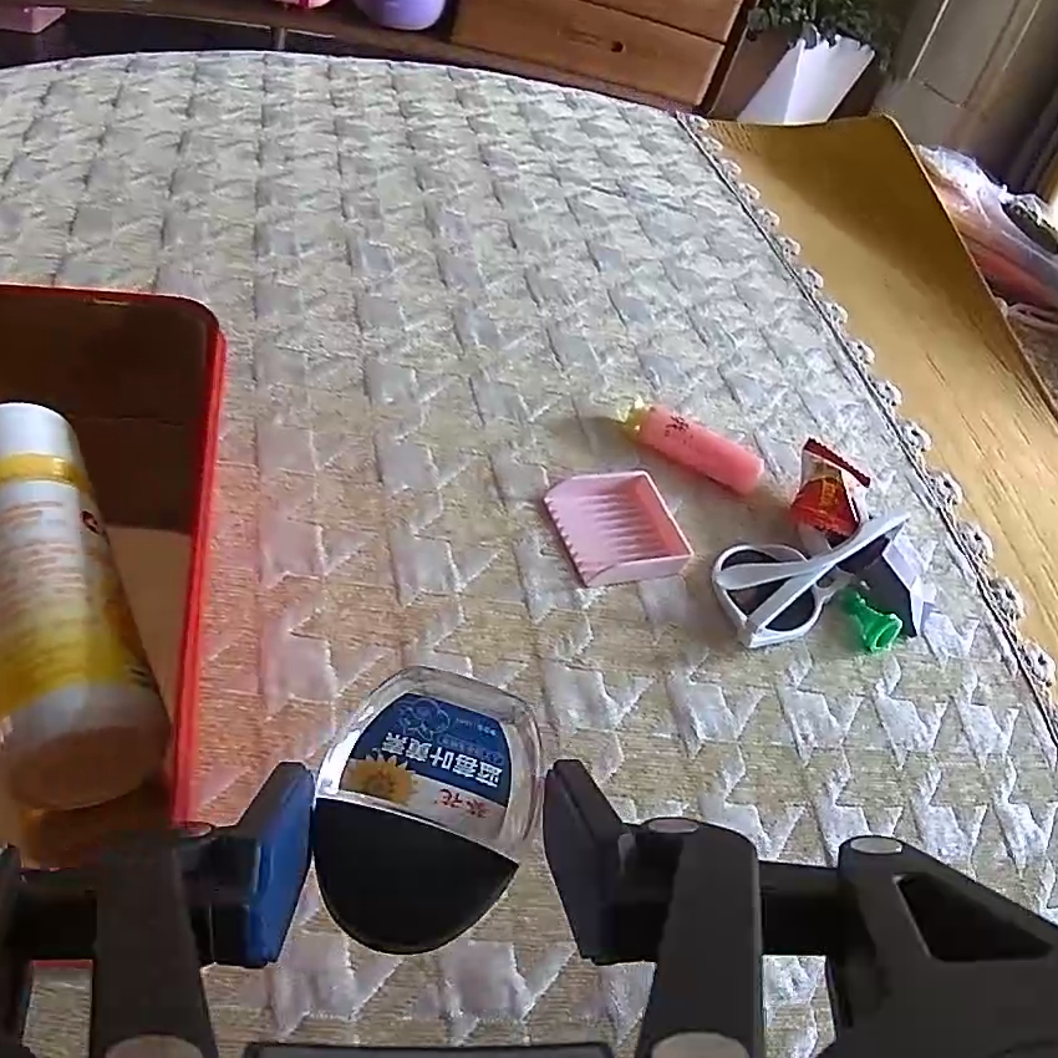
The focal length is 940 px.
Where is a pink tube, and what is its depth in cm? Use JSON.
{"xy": [695, 443], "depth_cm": 36.5}
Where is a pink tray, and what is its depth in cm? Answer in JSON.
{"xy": [616, 528], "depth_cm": 33.6}
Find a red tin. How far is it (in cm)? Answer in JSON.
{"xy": [203, 530], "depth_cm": 21.8}
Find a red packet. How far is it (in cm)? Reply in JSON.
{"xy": [832, 487], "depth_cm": 35.2}
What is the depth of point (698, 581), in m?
0.335
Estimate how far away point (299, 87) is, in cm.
52.9
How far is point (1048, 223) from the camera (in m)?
0.598
